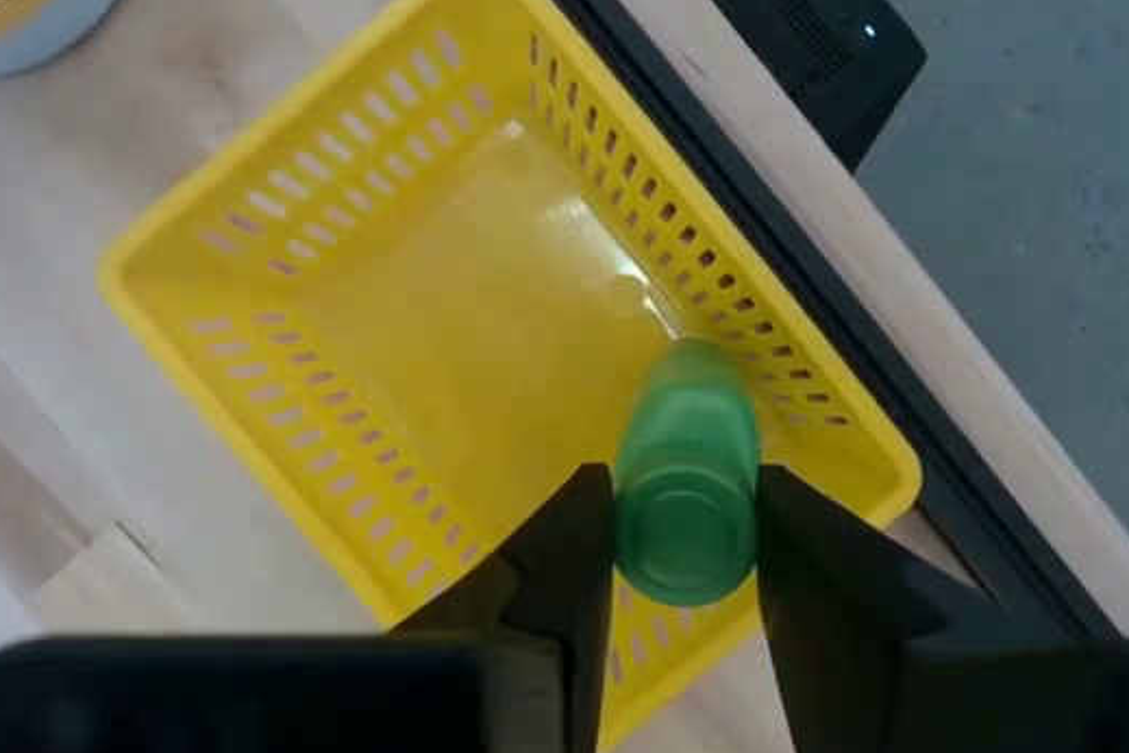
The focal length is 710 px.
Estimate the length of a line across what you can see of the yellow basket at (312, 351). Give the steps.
Physical size ≈ 11.4 cm
Edge pixels: (312, 538), (715, 200)
Apparent size = √((715 − 312)² + (538 − 200)²) = 526 px
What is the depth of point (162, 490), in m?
0.208
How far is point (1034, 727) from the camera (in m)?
0.043
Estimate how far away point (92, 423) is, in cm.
20.7
